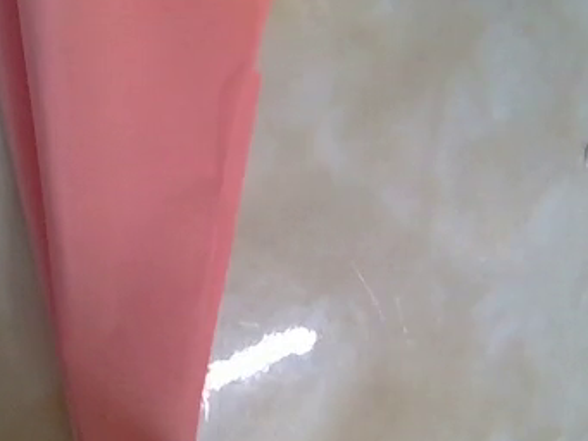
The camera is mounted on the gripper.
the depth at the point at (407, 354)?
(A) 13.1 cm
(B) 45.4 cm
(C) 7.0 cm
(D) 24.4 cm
A
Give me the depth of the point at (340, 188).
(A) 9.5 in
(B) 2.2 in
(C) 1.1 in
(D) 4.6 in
D
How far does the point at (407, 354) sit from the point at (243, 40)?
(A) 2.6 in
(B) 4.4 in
A
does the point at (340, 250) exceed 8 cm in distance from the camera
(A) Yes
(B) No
A
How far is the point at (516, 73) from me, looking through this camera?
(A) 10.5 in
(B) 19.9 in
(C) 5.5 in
C
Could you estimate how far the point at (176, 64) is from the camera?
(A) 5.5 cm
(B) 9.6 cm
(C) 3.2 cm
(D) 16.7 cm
B
